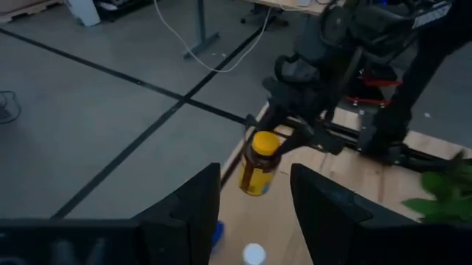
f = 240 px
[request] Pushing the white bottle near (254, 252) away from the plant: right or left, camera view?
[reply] left
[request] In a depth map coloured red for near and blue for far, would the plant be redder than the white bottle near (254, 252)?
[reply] yes
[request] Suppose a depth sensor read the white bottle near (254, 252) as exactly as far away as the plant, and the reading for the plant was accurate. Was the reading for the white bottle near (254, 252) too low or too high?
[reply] too low
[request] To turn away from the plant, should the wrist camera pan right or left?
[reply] left
